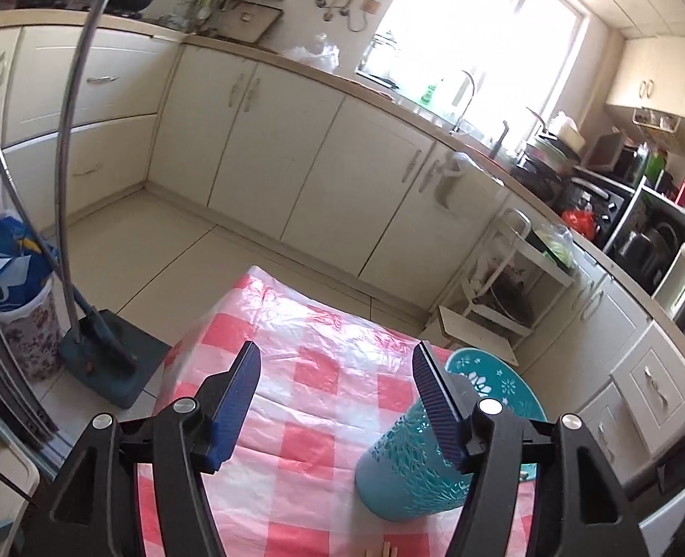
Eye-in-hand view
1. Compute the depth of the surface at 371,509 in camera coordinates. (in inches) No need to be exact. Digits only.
9
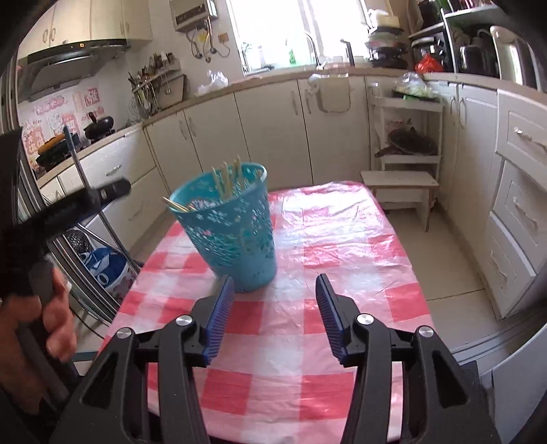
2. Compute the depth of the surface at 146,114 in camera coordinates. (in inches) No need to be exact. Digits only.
57
